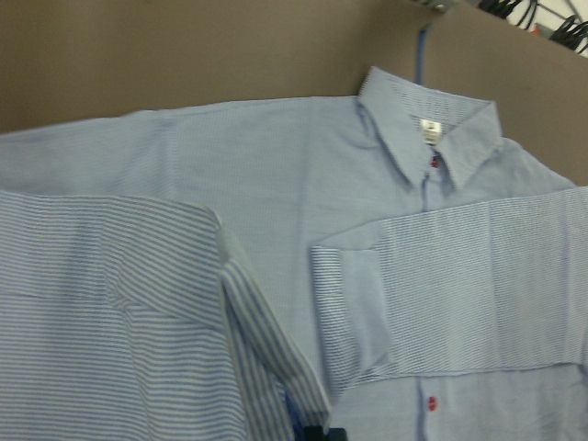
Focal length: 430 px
Input: Could you estimate how far the spot at (x=567, y=136) is from the camera? (in cm) Just the number.
Output: 56.7
Input: Give me the range from the camera to the spot at (x=311, y=397). (in cm) Just the number.
Output: 16.5
Input: Between the spot at (x=516, y=275) and the spot at (x=87, y=291), which is at greater depth?
Output: spot at (x=516, y=275)
